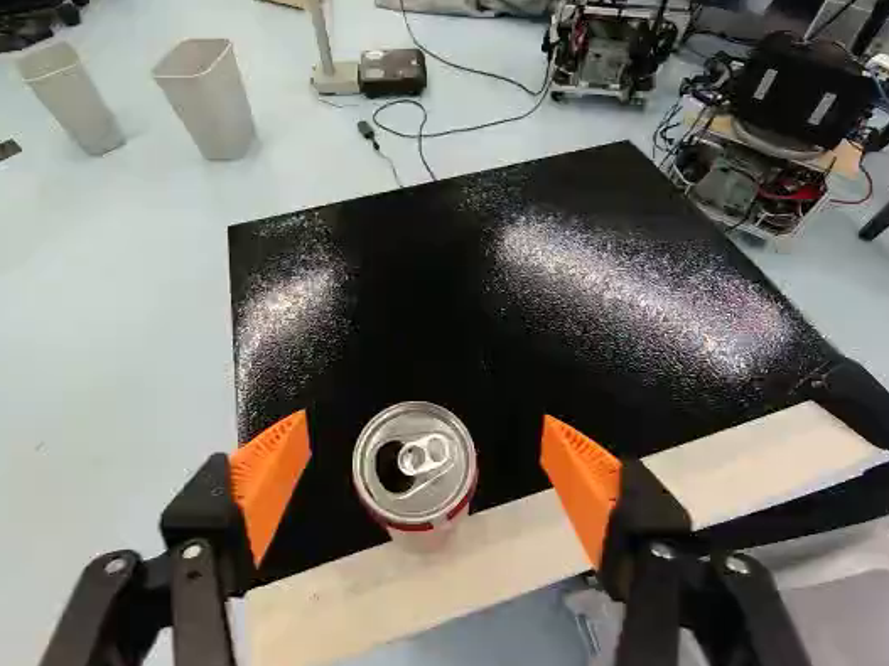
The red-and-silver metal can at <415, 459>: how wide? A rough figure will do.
6cm
